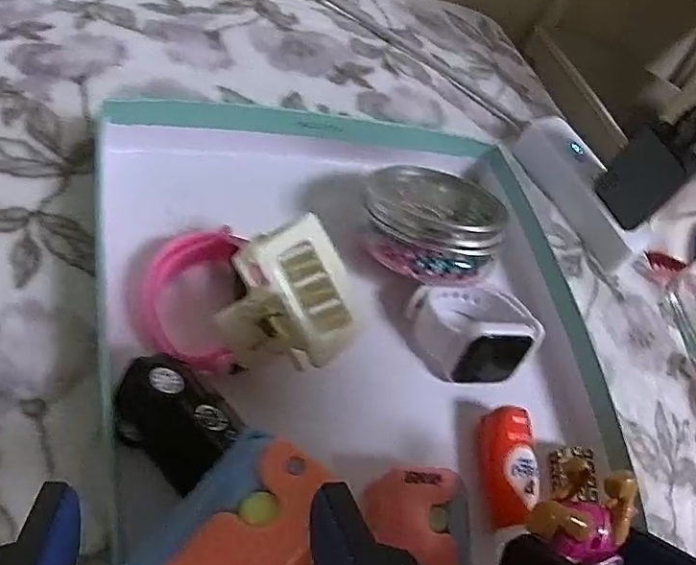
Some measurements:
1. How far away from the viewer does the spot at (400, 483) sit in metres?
0.205
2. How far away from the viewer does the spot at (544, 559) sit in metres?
0.158
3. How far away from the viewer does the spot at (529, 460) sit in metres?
0.236
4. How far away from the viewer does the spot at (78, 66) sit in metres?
0.299
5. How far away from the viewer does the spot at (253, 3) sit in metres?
0.405
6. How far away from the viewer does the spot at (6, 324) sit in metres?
0.202
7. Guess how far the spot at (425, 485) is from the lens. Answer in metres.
0.209
